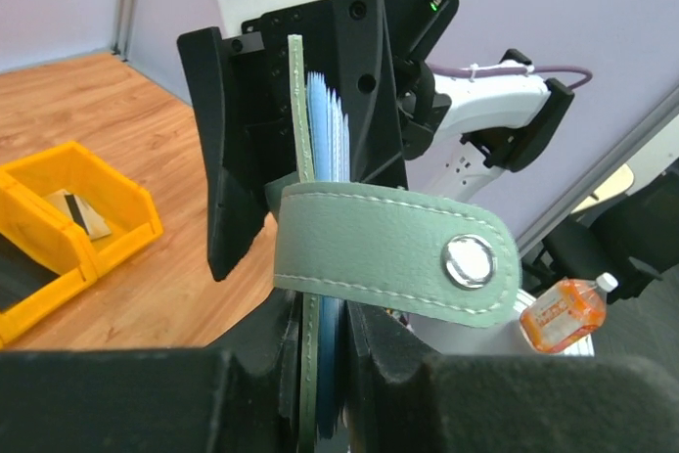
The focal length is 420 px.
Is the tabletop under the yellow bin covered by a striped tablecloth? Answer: No, the tabletop is bare and has a wood-grain look.
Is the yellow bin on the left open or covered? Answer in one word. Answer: Open
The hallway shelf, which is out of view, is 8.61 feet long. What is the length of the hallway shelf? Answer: The hallway shelf is 8.61 feet long.
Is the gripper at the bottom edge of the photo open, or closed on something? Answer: Closed on the green item
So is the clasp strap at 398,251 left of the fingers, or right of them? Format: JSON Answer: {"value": "right"}
